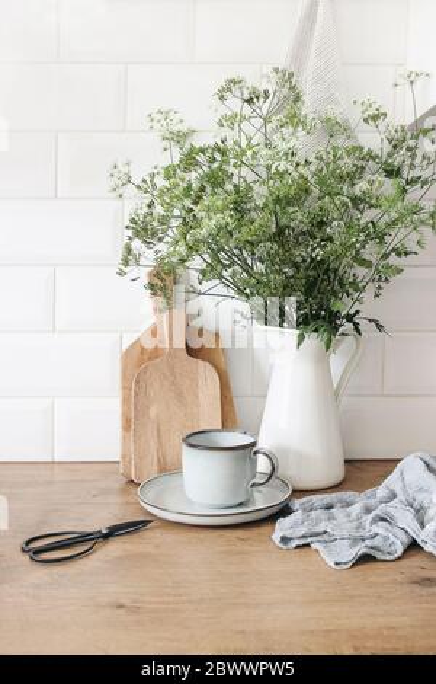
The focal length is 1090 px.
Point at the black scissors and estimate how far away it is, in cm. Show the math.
Location: (76, 540)
Edge pixels: (23, 552), (151, 521)
Size in pixels = sqrt((151 - 23)**2 + (552 - 521)**2) = 132 px
Actual size ~ 15.1 cm
Distance = focal length * actual size / size in pixels = 1090 * 15.1 / 132 = 124.7 cm
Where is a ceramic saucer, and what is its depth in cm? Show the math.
Location: (196, 514)
Edge pixels: (140, 499), (284, 505)
Size in pixels = sqrt((284 - 140)**2 + (505 - 499)**2) = 144 px
Actual size ~ 17.8 cm
Distance = focal length * actual size / size in pixels = 1090 * 17.8 / 144 = 134.7 cm
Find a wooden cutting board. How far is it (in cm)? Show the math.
Location: (170, 402)
Edge pixels: (153, 475), (183, 312)
Size in pixels = sqrt((183 - 153)**2 + (475 - 312)**2) = 166 px
Actual size ~ 22.8 cm
Distance = focal length * actual size / size in pixels = 1090 * 22.8 / 166 = 149.7 cm
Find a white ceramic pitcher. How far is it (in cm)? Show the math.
Location: (305, 409)
Edge pixels: (294, 331), (310, 488)
Size in pixels = sqrt((310 - 294)**2 + (488 - 331)**2) = 158 px
Actual size ~ 20.9 cm
Distance = focal length * actual size / size in pixels = 1090 * 20.9 / 158 = 144.2 cm
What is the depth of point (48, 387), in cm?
158.9
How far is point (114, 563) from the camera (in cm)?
121.8
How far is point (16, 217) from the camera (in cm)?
156.3
